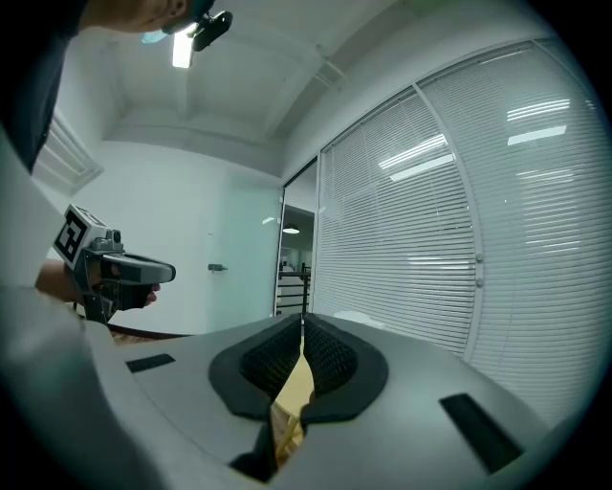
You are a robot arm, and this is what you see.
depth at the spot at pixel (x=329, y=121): 1.5 metres.
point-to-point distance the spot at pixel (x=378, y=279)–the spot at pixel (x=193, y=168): 2.5 metres.
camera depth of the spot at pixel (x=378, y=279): 0.9 metres.
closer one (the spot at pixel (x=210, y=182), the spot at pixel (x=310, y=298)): The spot at pixel (x=310, y=298).
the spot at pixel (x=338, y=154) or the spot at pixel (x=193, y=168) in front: The spot at pixel (x=338, y=154).
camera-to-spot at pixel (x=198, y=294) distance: 1.6 metres.
